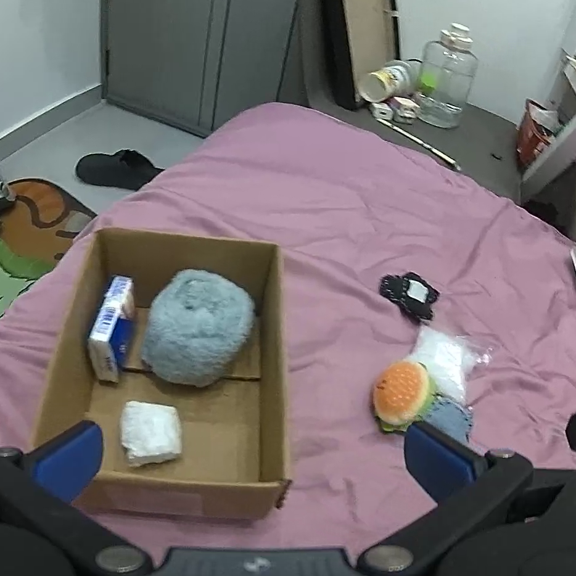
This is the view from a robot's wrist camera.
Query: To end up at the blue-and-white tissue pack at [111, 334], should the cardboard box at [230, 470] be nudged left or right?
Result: left
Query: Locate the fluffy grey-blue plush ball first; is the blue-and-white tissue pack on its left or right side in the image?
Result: left
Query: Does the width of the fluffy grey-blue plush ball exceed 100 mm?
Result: no
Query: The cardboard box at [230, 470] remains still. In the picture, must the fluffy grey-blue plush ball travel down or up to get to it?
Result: down
